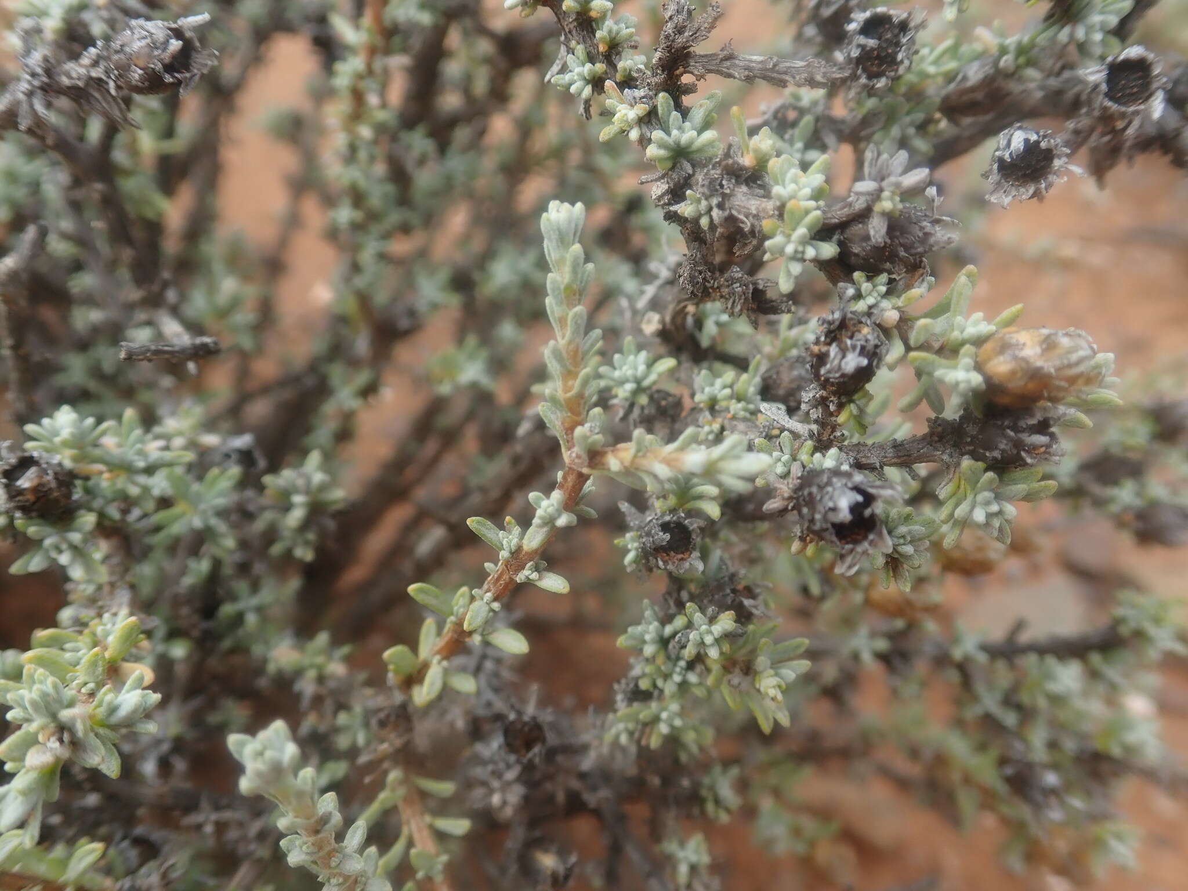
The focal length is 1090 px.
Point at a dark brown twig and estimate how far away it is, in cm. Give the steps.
Pixel: (170, 351)
Edges: (120, 353), (221, 347)
Apparent size = √((221 − 120)² + (353 − 347)²) = 101 px
True size ≈ 1.2 cm
Depth = focal length × true size / apparent size = 1090 × 1.2 / 101 = 13.0 cm
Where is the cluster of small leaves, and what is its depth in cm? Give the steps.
Pixel: (701, 673)
Edges: (615, 713), (806, 647)
Apparent size = √((806 − 615)² + (713 − 647)²) = 202 px
True size ≈ 2.1 cm
Depth = focal length × true size / apparent size = 1090 × 2.1 / 202 = 11.3 cm
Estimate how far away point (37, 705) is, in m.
0.101
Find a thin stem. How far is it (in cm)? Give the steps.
Pixel: (502, 579)
Edges: (409, 688), (585, 474)
Apparent size = √((585 − 409)² + (688 − 474)²) = 277 px
True size ≈ 2.8 cm
Depth = focal length × true size / apparent size = 1090 × 2.8 / 277 = 11.0 cm
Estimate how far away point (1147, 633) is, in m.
0.165
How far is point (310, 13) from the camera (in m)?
0.174
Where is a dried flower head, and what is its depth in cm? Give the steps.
Pixel: (106, 69)
Edges: (11, 88), (215, 53)
Apparent size = √((215 − 11)² + (88 − 53)²) = 207 px
True size ≈ 2.3 cm
Depth = focal length × true size / apparent size = 1090 × 2.3 / 207 = 12.1 cm
